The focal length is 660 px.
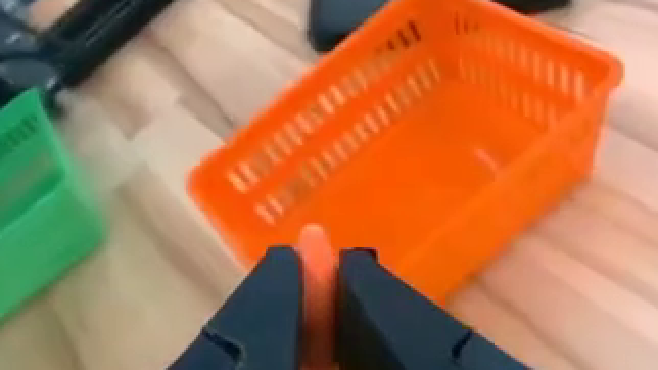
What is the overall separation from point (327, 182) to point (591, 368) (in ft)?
0.475

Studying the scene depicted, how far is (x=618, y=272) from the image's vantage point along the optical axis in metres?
0.263

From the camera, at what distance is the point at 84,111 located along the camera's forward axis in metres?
0.475

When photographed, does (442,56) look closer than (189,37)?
Yes

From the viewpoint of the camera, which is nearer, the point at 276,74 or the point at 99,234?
the point at 99,234

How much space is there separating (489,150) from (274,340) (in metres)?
0.257

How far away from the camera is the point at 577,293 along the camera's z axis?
26.5 centimetres

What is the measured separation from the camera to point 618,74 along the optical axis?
24.3 cm

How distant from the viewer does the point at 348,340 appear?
0.093 meters

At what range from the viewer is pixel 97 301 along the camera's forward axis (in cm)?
36.0

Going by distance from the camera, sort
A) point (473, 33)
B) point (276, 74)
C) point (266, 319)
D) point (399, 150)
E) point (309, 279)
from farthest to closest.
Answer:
1. point (276, 74)
2. point (399, 150)
3. point (473, 33)
4. point (309, 279)
5. point (266, 319)

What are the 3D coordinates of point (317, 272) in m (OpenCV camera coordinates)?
(-0.002, 0.013, 0.100)

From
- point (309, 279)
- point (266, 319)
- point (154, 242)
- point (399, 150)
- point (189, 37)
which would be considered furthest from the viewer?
point (189, 37)

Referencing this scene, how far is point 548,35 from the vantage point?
0.264m

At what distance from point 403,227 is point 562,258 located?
6.9cm

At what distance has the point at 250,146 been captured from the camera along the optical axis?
306 millimetres

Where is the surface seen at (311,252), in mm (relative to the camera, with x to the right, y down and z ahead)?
(-3, 10, 104)

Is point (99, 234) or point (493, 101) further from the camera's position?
point (99, 234)

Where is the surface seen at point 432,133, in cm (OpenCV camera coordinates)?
(5.0, -2.5, 33.2)

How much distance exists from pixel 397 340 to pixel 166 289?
0.287m

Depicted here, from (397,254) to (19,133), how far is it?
0.888ft

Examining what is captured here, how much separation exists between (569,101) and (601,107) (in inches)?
1.02

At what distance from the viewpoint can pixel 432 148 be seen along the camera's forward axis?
32.8 cm
